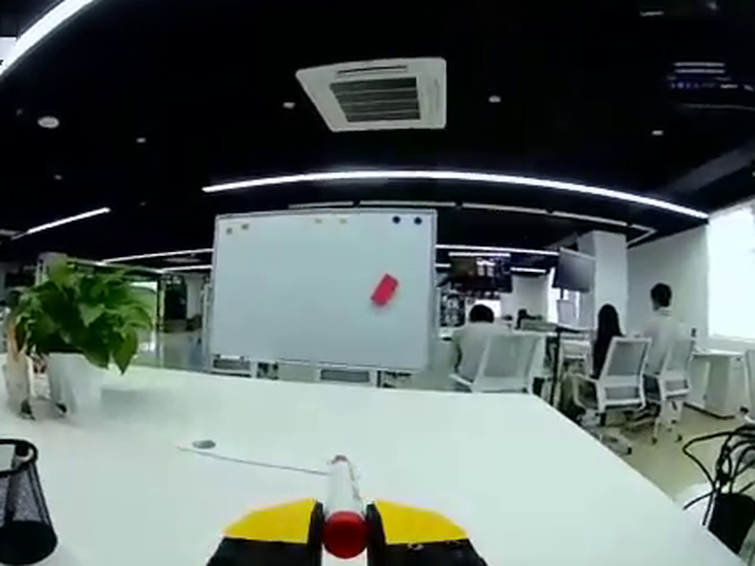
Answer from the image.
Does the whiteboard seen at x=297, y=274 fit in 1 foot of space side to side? No
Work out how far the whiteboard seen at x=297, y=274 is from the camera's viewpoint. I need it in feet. 4.8 feet
